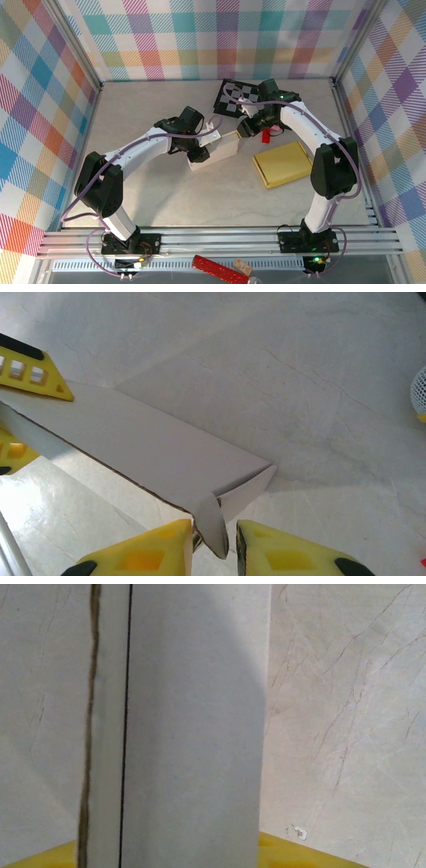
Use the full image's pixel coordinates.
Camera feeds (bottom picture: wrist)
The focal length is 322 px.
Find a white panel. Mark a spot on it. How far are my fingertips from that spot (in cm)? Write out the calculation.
Where the fingertips would meet: pixel (177, 843), depth ≈ 9.3 cm
White panel: pixel (187, 730), depth ≈ 6.4 cm
Forward = object depth − fingertip depth = 6.4 − 9.3 = -2.9 cm
Right of the fingertips ≈ 0.2 cm
Down from the fingertips ≈ -3.4 cm
Distance = √(forward² + right² + down²) = √((-2.9)² + 0.2² + (-3.4)²) = 4.5 cm
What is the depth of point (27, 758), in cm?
18.9
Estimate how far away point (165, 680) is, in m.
0.064
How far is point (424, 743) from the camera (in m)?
0.187
